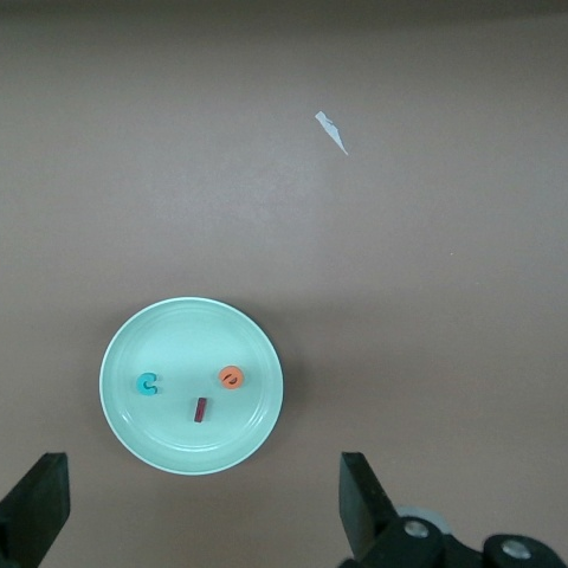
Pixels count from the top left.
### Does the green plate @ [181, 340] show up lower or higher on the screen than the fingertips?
higher

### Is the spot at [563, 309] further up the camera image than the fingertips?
yes

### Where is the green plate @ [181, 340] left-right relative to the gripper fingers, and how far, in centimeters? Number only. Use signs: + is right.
-4.9

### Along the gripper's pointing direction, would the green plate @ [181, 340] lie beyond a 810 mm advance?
no

